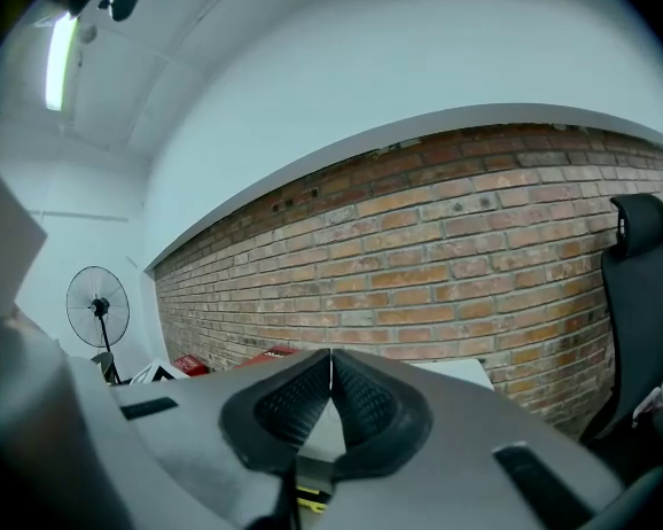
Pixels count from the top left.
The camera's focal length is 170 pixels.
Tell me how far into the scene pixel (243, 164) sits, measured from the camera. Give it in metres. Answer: About 0.571m
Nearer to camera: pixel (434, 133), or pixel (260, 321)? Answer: Pixel (434, 133)
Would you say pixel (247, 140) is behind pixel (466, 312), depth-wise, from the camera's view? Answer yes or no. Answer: Yes
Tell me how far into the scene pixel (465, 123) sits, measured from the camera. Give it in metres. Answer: About 0.315m
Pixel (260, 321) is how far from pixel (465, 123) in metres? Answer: About 1.018m
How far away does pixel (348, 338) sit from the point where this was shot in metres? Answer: About 0.555m
